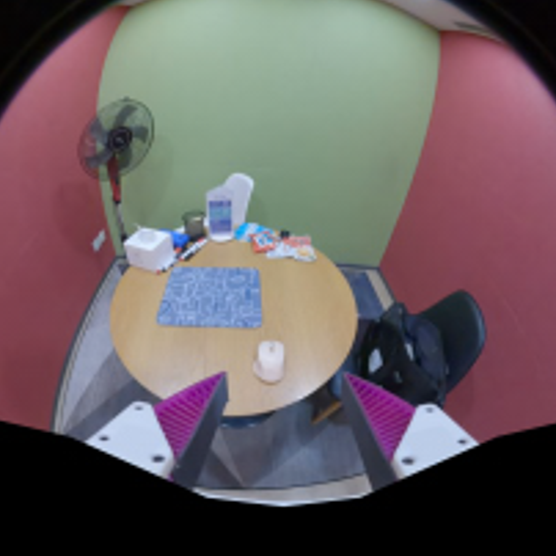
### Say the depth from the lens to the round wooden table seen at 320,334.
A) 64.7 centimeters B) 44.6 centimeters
A

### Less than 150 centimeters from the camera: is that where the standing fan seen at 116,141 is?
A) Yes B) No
A

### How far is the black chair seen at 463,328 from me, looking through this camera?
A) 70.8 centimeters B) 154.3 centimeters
A

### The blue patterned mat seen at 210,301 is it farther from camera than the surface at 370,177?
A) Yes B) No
B

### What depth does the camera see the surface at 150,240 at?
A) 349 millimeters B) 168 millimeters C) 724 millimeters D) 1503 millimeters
C

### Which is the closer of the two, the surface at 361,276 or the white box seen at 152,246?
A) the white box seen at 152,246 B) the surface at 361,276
A

